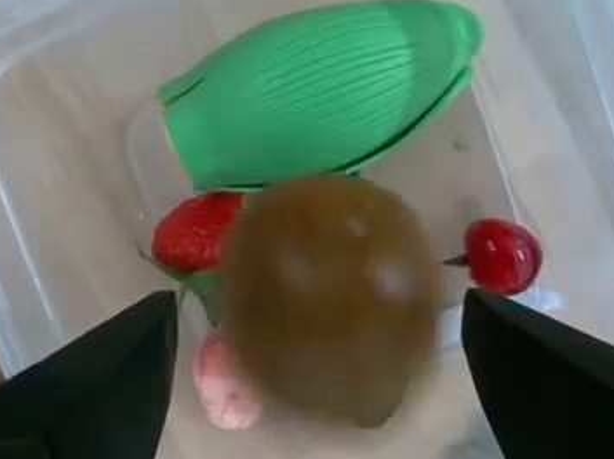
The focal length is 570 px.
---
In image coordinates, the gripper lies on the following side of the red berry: left.
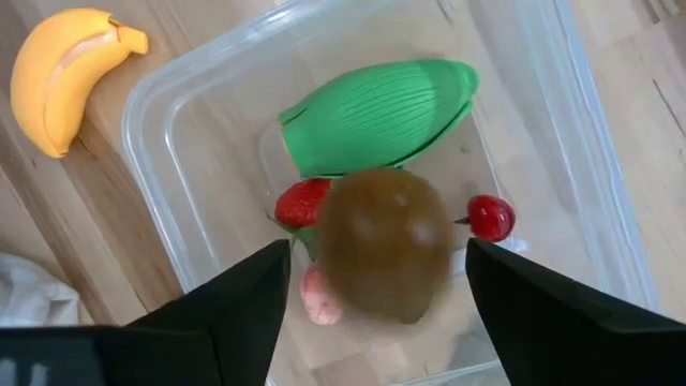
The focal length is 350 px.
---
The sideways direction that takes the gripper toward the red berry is right.
